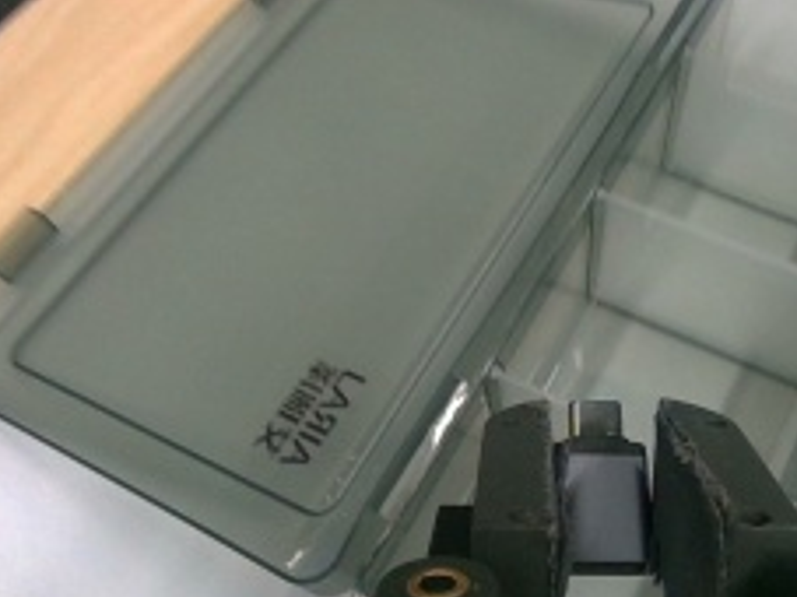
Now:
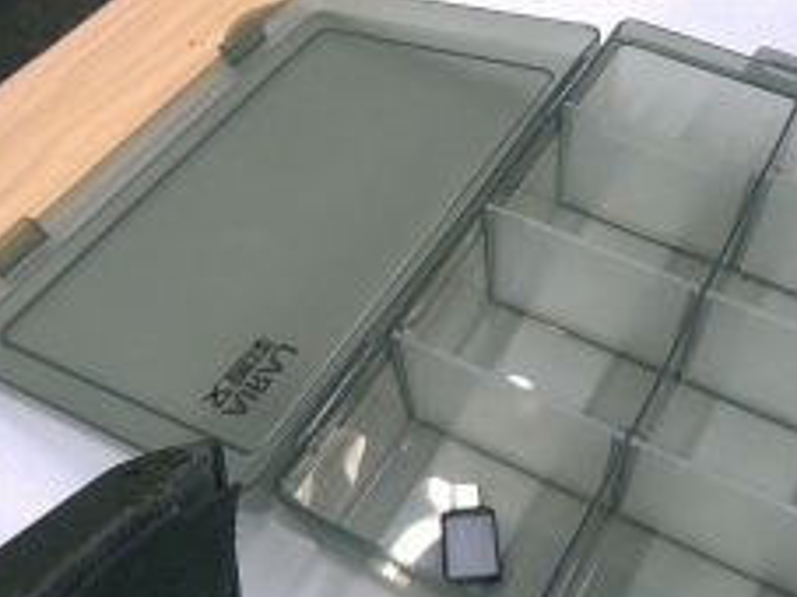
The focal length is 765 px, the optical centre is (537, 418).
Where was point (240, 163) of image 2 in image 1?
[277, 130]
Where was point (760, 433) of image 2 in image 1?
out of view
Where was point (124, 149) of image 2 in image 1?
[140, 117]
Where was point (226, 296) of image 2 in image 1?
[272, 302]
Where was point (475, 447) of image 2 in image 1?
hidden
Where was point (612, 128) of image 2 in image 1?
[744, 81]
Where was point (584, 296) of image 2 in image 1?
[712, 301]
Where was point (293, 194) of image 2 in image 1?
[342, 169]
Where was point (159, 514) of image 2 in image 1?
on the gripper
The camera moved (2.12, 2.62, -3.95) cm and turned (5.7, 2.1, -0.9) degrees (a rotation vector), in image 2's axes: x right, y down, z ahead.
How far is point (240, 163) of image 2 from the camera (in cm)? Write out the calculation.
Match in image 1: (277, 130)
Lens distortion: small
Corrected for the turn = (277, 130) rotated by (-5.7, -2.1, 0.9) degrees = (258, 207)
Shift in y = 207 - 163 = 44 px
Pixels from centre = 207 - 418 = -211 px
Depth = (focal length × move down - pixels from centre × move ahead) / shift = (765 × 2.62 - (-211) × (-3.95)) / 44 = (2004.3 - 833.45) / 44 = 1170.85 / 44 = 26.6 cm
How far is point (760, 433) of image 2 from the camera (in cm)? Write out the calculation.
Match in image 1: out of view, so can't triangulate
Depth ≈ 22.3 cm
